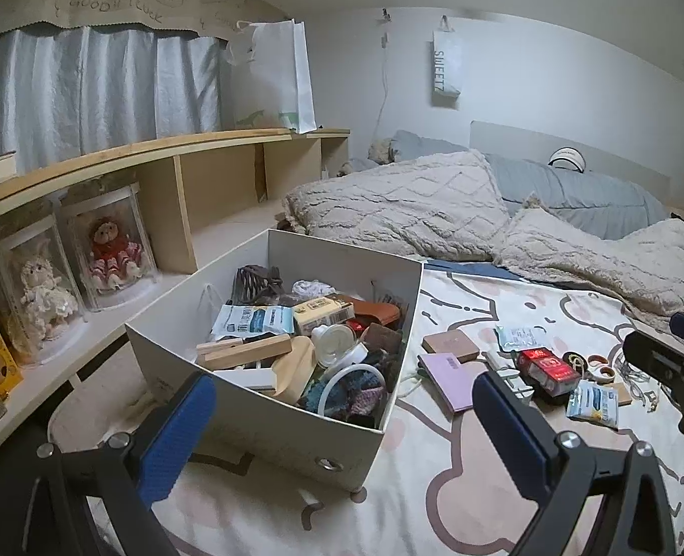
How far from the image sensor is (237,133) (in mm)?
639

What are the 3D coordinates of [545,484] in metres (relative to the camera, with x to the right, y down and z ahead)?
(0.052, 0.052, 0.052)

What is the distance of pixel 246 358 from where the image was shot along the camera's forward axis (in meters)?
0.315

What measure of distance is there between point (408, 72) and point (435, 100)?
177 millimetres

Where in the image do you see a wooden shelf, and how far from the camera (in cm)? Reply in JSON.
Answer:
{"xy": [109, 163], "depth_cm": 35.2}

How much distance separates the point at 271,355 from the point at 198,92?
92.9 cm

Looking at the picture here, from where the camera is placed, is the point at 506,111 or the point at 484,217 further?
the point at 506,111

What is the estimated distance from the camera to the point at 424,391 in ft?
1.179

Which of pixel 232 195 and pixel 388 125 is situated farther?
pixel 388 125

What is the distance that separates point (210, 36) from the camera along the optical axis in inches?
29.39

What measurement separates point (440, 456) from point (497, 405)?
0.809 ft

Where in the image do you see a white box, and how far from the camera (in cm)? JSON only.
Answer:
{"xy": [244, 423], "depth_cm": 23.7}

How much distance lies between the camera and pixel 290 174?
115.9 centimetres

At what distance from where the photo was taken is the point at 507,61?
0.956m

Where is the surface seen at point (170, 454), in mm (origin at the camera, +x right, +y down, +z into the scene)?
(-49, 50, 68)

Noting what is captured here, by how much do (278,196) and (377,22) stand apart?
0.960 metres

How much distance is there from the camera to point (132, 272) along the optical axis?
0.497 meters

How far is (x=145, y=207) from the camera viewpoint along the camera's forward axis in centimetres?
55.4

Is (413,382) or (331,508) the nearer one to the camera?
(331,508)
